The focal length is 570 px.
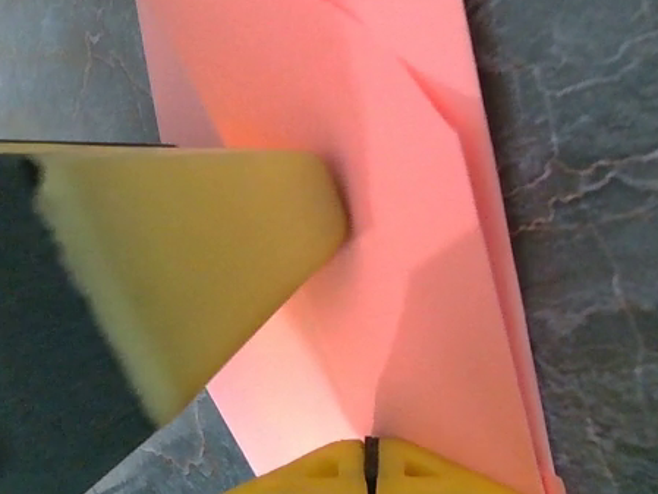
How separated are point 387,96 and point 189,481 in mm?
139

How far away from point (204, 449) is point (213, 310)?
0.096m

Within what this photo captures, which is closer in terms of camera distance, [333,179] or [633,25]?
[633,25]

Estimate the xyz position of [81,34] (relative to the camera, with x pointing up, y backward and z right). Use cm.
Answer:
(6.3, -17.6, -7.3)

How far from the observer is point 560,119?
61mm

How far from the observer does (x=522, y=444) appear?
7.1cm

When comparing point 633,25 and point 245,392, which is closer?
point 633,25

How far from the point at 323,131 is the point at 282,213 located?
0.016m

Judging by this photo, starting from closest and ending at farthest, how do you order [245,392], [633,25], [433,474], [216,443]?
1. [633,25]
2. [433,474]
3. [245,392]
4. [216,443]

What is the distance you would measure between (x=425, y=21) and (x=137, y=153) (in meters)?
0.039

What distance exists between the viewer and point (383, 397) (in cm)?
9.0

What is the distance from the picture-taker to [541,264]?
66 millimetres

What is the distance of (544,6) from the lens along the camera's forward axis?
0.061 meters

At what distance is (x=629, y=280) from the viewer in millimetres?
58

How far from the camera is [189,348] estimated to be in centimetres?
7.3

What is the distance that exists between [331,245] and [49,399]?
4.2 cm

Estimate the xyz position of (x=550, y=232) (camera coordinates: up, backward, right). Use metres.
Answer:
(0.002, -0.064, 0.026)

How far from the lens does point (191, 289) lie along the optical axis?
7.3 cm

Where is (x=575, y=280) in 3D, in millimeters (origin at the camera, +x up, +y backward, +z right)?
(-4, -63, 28)

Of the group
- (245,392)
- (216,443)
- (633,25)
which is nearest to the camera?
(633,25)

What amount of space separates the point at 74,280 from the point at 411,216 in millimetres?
42

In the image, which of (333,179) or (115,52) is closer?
(333,179)

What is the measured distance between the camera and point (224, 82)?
0.108 m
